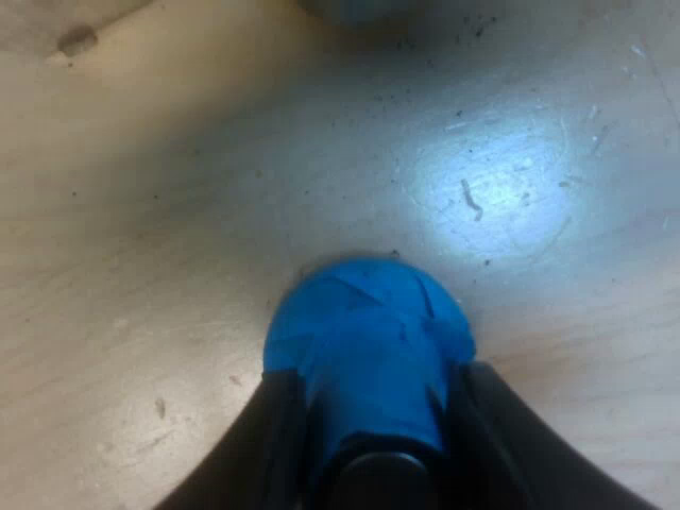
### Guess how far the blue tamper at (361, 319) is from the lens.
5 in.

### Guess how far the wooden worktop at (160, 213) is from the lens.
6 in.

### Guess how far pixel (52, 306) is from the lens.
6 in.

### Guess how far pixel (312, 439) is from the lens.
4 in.

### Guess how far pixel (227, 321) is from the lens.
6 in.

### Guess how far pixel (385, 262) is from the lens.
6 in.

